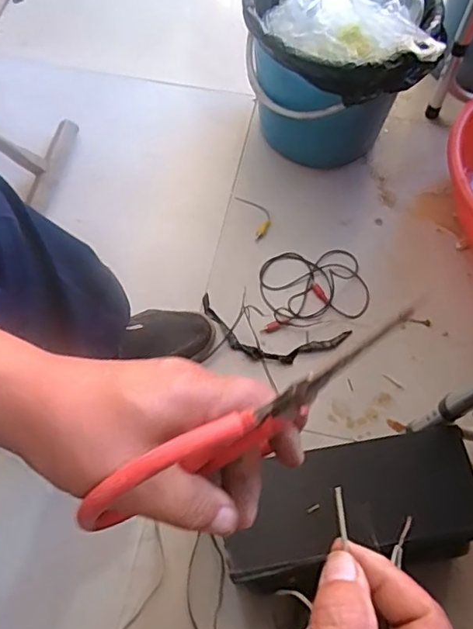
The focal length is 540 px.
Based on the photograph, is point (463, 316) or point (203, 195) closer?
point (463, 316)

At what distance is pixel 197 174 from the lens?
0.927m

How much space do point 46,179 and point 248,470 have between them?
0.715 meters

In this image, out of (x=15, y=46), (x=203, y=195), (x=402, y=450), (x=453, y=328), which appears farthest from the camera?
(x=15, y=46)

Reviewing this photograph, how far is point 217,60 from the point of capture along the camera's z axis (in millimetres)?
1508

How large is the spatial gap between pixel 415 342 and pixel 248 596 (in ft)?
1.347

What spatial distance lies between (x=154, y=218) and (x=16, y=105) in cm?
34.6

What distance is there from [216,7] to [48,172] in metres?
0.878

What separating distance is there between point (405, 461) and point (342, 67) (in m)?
0.486

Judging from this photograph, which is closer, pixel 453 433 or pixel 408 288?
pixel 453 433

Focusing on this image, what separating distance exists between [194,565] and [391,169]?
0.679 m

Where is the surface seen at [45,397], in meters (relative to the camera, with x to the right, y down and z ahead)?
(-0.086, 0.037, 0.244)

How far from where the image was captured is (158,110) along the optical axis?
982mm

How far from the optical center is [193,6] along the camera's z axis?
144.6 cm

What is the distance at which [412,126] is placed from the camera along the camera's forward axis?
0.936 m

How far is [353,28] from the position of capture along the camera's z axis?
0.733 metres

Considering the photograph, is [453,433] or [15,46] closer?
[453,433]

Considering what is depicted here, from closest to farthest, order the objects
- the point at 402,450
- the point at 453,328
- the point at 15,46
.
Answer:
the point at 402,450
the point at 453,328
the point at 15,46

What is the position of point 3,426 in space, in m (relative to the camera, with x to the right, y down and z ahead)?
(-0.105, 0.050, 0.246)

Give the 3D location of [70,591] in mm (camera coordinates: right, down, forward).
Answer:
(-205, 340, 689)

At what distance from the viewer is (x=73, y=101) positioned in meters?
0.966

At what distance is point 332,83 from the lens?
701 millimetres

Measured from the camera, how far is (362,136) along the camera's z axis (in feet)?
2.751
